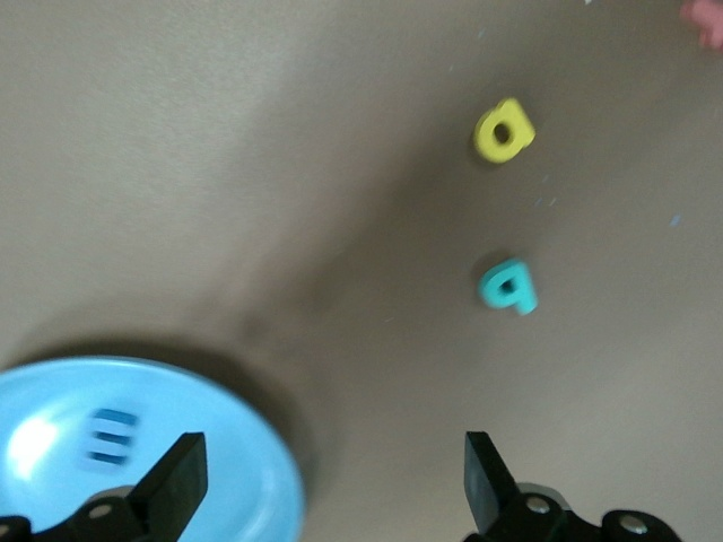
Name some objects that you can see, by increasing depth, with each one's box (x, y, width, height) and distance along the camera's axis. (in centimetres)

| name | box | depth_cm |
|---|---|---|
| yellow plastic letter | [473, 98, 62, 66] | 21.5 |
| blue plastic plate | [0, 357, 304, 185] | 23.6 |
| teal plastic letter | [478, 259, 60, 56] | 24.5 |

